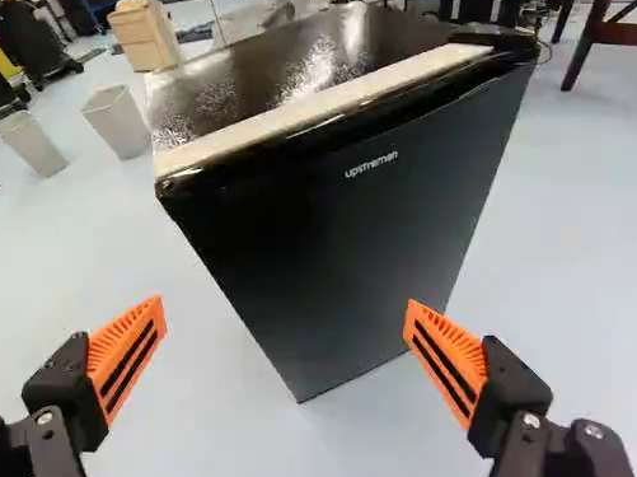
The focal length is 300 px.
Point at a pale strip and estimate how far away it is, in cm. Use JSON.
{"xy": [285, 118], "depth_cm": 34.6}
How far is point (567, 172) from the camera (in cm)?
122.2
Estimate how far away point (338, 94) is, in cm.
35.9
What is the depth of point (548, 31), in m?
2.111
